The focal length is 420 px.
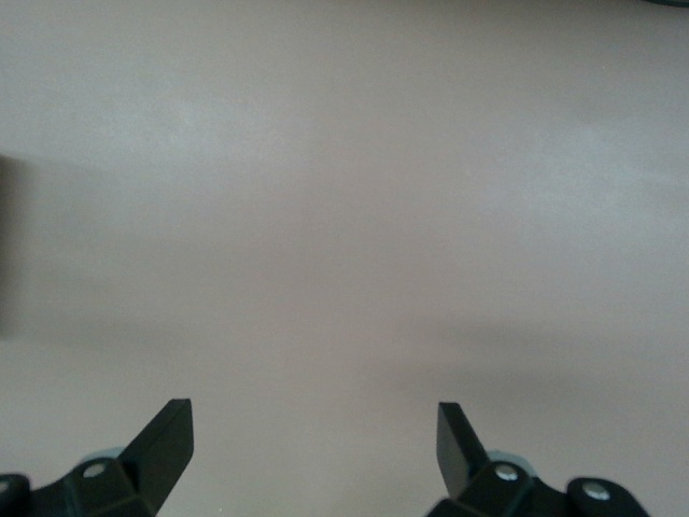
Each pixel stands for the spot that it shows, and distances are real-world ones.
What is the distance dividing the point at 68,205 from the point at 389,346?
1.577ft

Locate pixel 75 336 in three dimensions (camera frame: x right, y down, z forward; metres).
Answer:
(-0.384, 0.108, 0.584)

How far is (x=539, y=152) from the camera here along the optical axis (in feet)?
1.822

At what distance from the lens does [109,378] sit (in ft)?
1.940

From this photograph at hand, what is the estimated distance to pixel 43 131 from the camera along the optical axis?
0.549 m

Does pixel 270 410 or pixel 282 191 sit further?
pixel 270 410

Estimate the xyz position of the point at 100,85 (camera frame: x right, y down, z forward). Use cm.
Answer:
(-32.4, -23.0, 54.3)

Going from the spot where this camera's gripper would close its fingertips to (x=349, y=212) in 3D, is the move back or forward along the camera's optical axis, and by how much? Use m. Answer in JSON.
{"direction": "forward", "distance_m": 0.400}

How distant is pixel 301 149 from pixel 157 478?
480 mm

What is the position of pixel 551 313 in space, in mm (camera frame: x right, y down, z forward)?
(287, 76, 582)

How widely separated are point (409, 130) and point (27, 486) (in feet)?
1.713

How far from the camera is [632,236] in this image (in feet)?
1.868

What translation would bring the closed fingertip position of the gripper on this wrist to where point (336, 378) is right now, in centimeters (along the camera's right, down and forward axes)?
(-0.5, 10.8, 42.8)

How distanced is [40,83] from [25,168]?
0.114m

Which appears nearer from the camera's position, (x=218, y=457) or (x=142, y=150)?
(x=142, y=150)

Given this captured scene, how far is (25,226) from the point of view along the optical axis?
56.5 centimetres

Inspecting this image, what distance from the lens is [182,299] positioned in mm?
578

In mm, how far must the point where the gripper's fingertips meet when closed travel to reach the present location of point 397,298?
423

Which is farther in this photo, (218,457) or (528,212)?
(218,457)

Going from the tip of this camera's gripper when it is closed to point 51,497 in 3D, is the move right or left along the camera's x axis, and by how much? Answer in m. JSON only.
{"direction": "left", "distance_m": 0.064}

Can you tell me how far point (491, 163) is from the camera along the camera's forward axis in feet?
1.827

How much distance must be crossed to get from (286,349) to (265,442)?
14.4 cm

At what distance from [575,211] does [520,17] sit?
10.40 inches

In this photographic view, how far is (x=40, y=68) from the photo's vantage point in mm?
540

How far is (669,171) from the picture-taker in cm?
55.9
